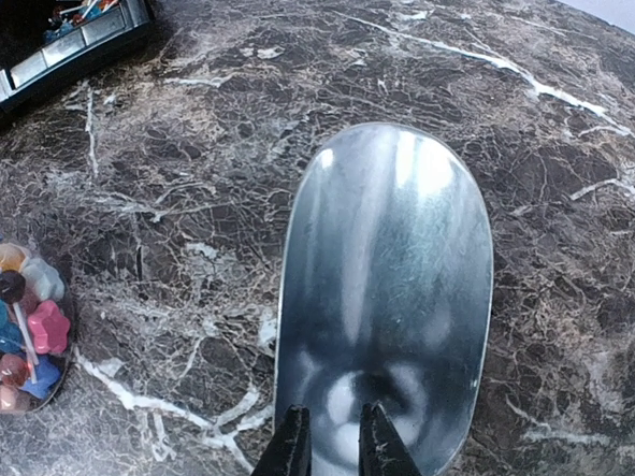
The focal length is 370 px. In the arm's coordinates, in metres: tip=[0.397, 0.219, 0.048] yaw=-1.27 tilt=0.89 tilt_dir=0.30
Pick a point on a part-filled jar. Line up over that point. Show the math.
Part-filled jar: pixel (27, 330)
Going straight down, the gripper lands at: (335, 418)
Error right in the image ≈ -0.129 m
Error up in the image ≈ 0.019 m
Image right, in the arm's axes = (cos(yaw), sin(yaw)) = (cos(-1.27), sin(-1.27)) = (0.296, -0.955)
Image up, in the arm's axes = (-sin(yaw), cos(yaw)) = (0.955, 0.296)
Move = error right × image right + error up × image up = -0.129 × (0.296, -0.955) + 0.019 × (0.955, 0.296) = (-0.020, 0.129) m
Goal = tip + move = (0.397, 0.219) + (-0.020, 0.129) = (0.377, 0.348) m
Length of the move = √((-0.020)² + 0.129²) = 0.131 m
Lined up before the move (within 0.02 m)? 0.131 ≥ 0.02, so no
